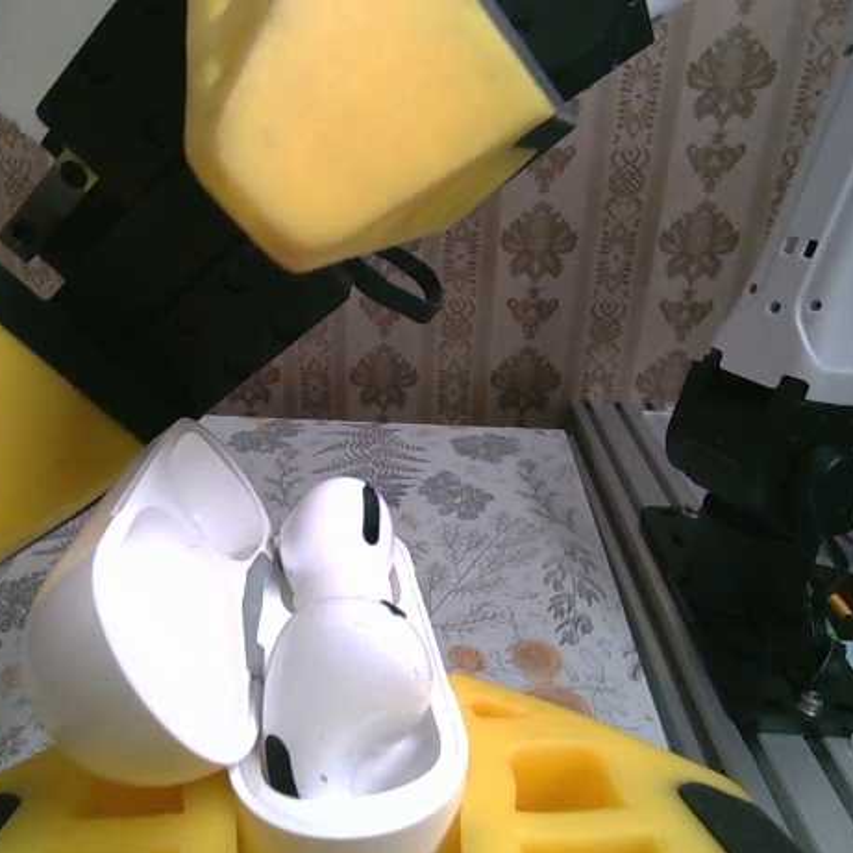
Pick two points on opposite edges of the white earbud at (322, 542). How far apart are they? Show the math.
Physical span ~ 1.5 cm
Edges: (278, 548), (393, 534)
Span in pixels = sqrt((393 - 278)**2 + (548 - 534)**2) = 116 px
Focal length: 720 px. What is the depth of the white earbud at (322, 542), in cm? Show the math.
Depth = focal length * physical span / span in pixels = 720 * 1.5 / 116 = 9.3 cm
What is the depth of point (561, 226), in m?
0.646
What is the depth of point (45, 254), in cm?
16.3
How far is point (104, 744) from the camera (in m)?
0.056
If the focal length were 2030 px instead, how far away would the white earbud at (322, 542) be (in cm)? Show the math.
Depth = focal length * physical span / span in pixels = 2030 * 1.5 / 116 = 26.2 cm
